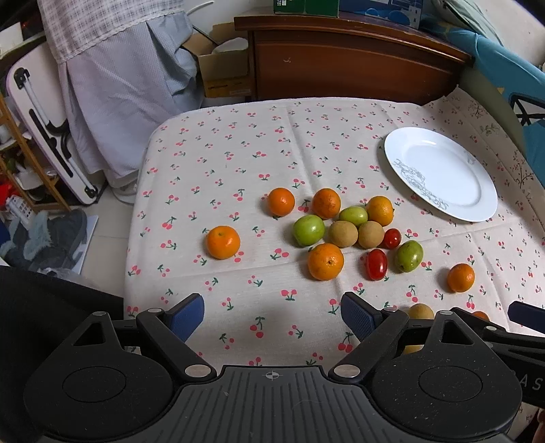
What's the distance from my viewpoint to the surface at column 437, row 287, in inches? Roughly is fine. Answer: 9 in
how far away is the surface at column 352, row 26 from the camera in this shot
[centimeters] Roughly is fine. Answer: 32 cm
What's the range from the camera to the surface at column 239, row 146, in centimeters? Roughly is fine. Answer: 35 cm
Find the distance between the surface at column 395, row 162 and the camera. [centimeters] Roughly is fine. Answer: 31 cm
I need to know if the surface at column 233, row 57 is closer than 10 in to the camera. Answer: no
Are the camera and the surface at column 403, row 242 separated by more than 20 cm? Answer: yes
